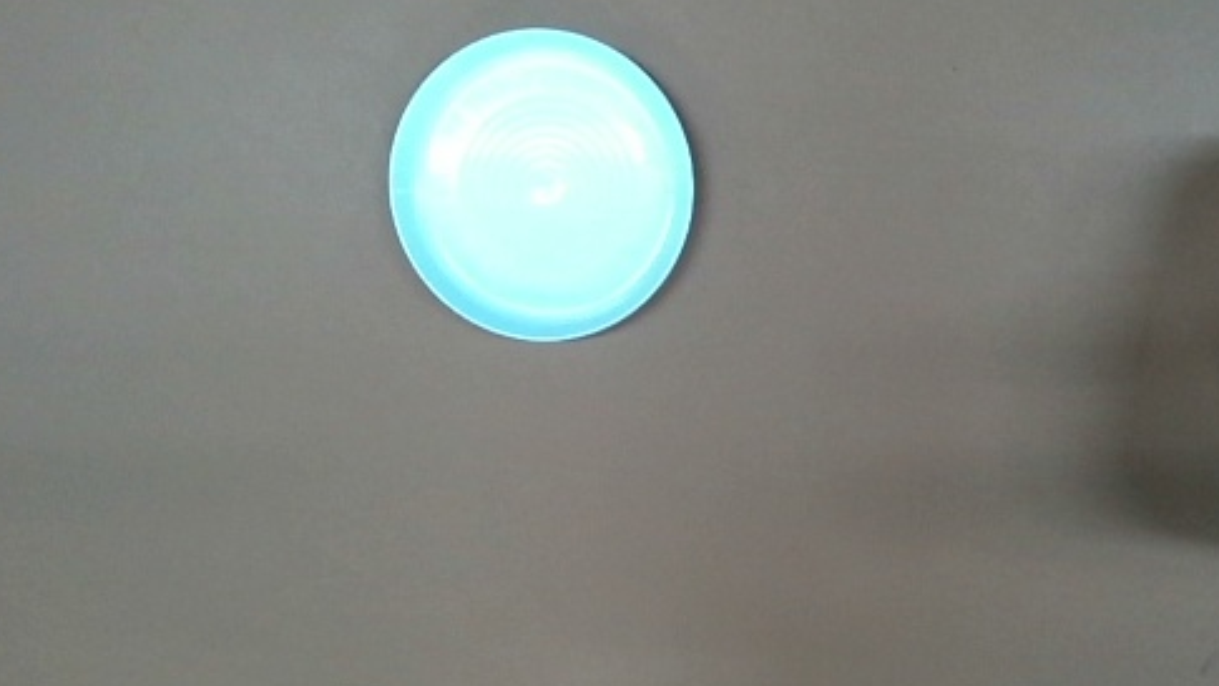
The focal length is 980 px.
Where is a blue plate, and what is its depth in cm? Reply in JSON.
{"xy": [539, 149], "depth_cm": 58.8}
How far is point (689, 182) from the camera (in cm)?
58.4
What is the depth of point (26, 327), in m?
0.625
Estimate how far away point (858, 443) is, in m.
0.623
